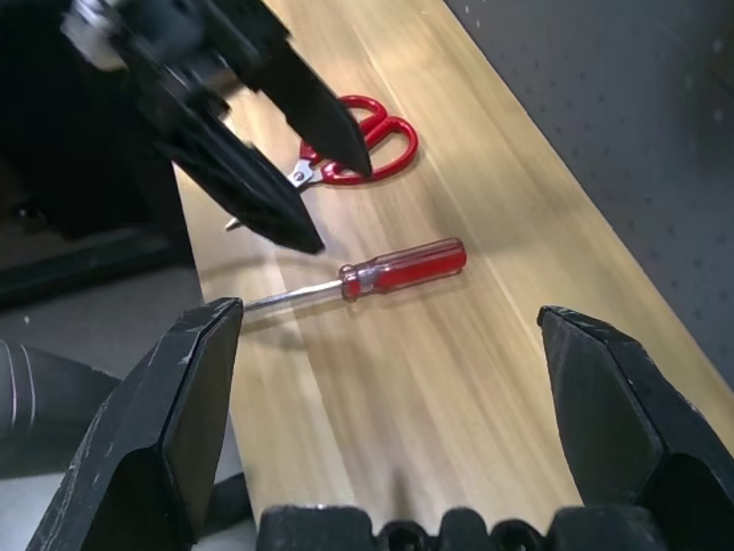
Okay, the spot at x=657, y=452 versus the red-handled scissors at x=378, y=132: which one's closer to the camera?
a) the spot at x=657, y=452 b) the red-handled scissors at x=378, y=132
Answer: a
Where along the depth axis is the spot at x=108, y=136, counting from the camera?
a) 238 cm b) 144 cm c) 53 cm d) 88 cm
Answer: d
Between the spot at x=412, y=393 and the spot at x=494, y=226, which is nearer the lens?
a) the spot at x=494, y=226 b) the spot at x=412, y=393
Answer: b
